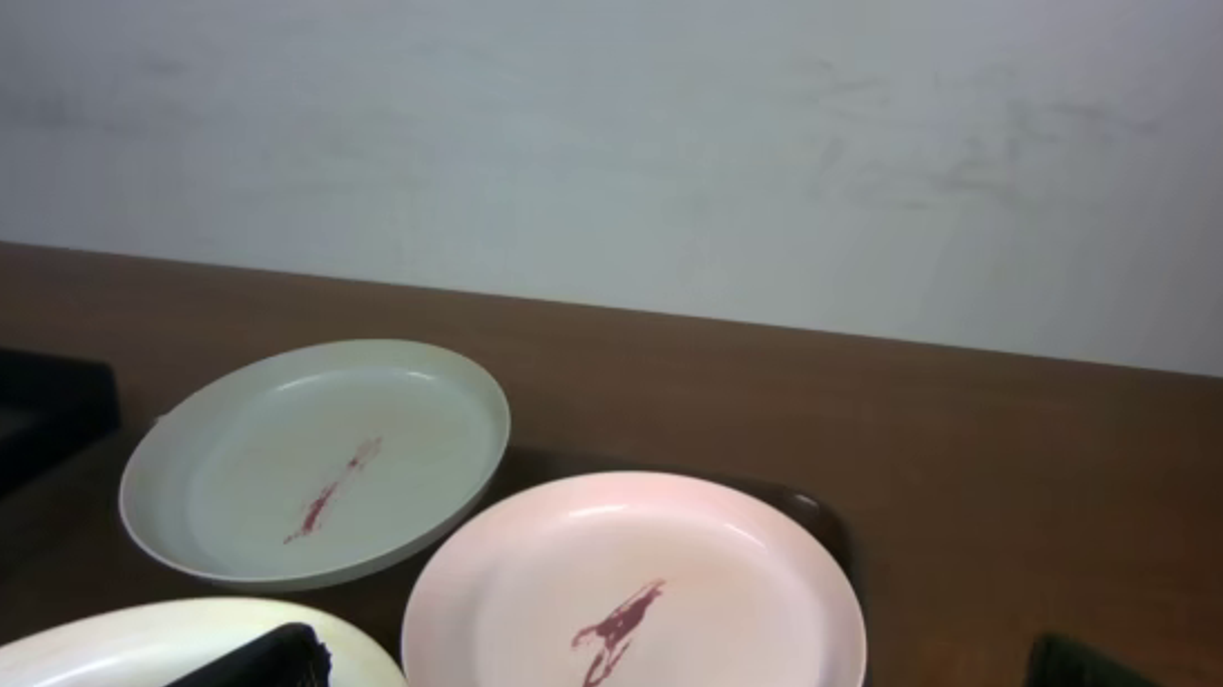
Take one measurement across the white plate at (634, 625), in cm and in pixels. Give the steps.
True size ~ 18.4 cm
Edge pixels: (402, 637), (864, 637)
Size in pixels = 864 - 402 = 462 px
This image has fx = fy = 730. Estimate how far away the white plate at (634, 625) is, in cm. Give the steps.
Distance from the camera = focal length * true size / size in pixels = 730 * 18.4 / 462 = 29.1 cm
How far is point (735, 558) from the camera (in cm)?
35.0
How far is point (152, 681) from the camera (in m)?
0.267
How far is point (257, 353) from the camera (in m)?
0.527
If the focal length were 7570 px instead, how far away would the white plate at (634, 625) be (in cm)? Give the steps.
Distance from the camera = focal length * true size / size in pixels = 7570 * 18.4 / 462 = 301.5 cm
